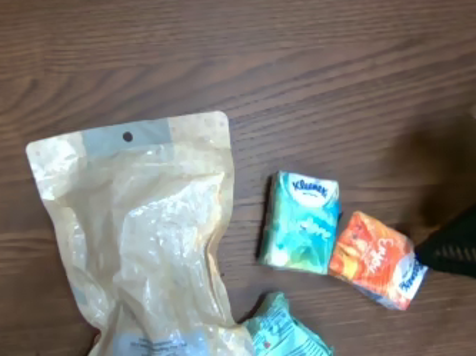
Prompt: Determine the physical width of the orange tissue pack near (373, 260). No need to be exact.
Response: 0.07 m.

